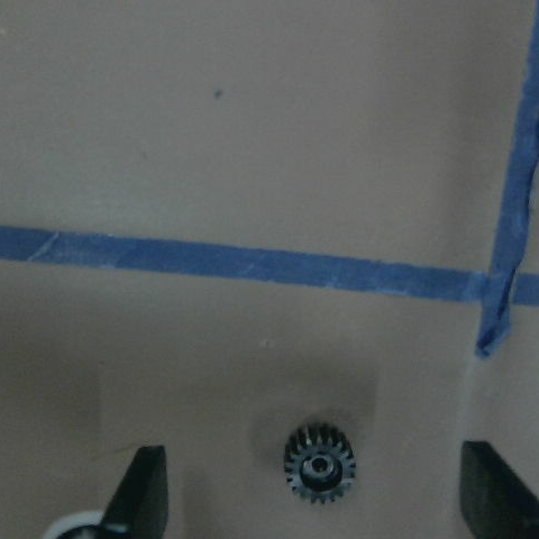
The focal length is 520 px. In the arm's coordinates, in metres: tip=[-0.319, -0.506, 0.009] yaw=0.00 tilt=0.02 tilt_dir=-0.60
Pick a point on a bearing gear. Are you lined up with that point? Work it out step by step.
Bearing gear: pixel (320, 463)
Where the gripper would land: (310, 458)
Gap right in the picture ~ 0.003 m
Gap up in the picture ~ -0.002 m
Picture right, in the arm's axes = (cos(yaw), sin(yaw)) = (cos(0.00), sin(0.00)) = (1.000, 0.000)
Picture up, in the arm's axes = (-sin(yaw), cos(yaw)) = (0.000, 1.000)
Move = gap right * picture right + gap up * picture up = 0.003 * (1.000, 0.000) + (-0.002) * (0.000, 1.000) = (0.003, -0.002) m
Target = tip + move = (-0.319, -0.506) + (0.003, -0.002) = (-0.316, -0.508) m
Length of the move = sqrt(0.003**2 + (-0.002)**2) = 0.004 m
Lined up (within 0.02 m)? 0.004 < 0.02, so yes
